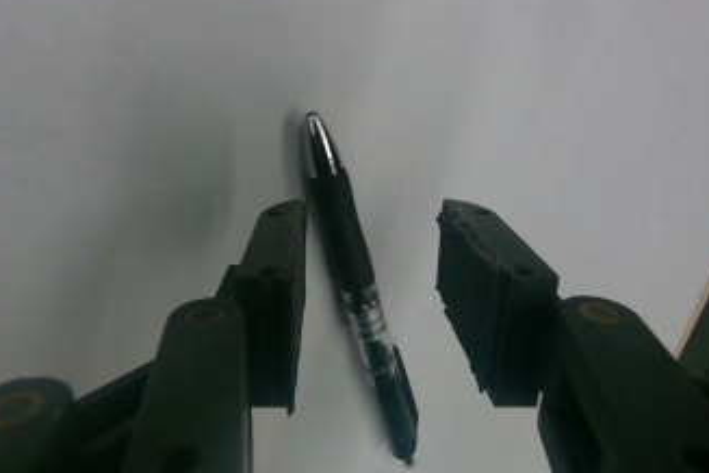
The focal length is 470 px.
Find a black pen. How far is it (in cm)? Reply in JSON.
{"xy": [330, 183], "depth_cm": 12.5}
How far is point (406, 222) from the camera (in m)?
0.156
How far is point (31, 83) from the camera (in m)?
0.095
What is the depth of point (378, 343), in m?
0.153
